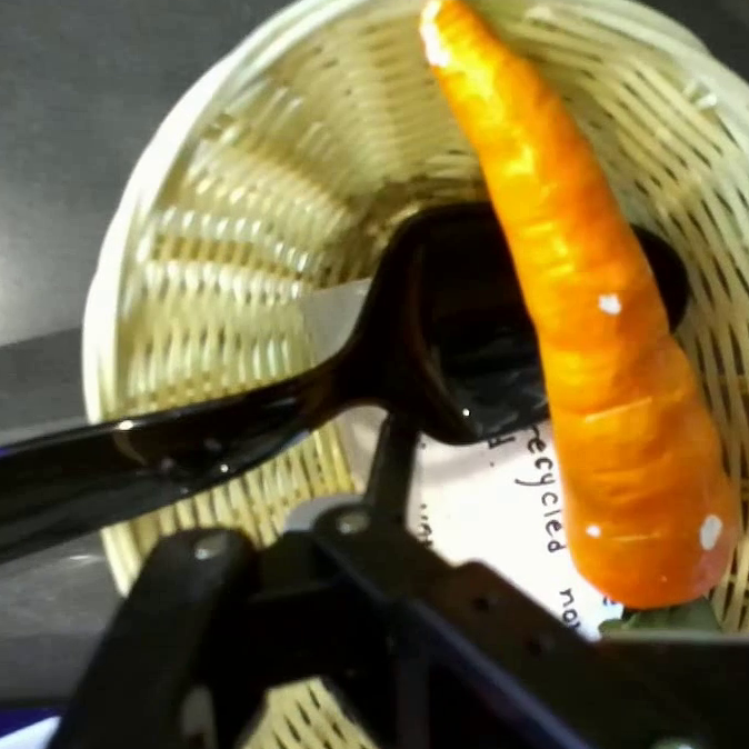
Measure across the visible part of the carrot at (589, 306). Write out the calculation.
Real span ≈ 12.4 cm
Edge pixels: (516, 54), (677, 604)
Span in the image = √((677 − 516)² + (604 − 54)²) = 573 px
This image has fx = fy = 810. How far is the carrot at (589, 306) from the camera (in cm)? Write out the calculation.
Distance from the camera = focal length × real span ÷ span in the image = 810 × 12.4 ÷ 573 = 17.5 cm
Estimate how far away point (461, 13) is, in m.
0.14
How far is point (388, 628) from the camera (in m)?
0.11
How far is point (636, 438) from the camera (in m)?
0.17
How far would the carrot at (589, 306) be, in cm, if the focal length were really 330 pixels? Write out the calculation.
Distance from the camera = focal length × real span ÷ span in the image = 330 × 12.4 ÷ 573 = 7.1 cm
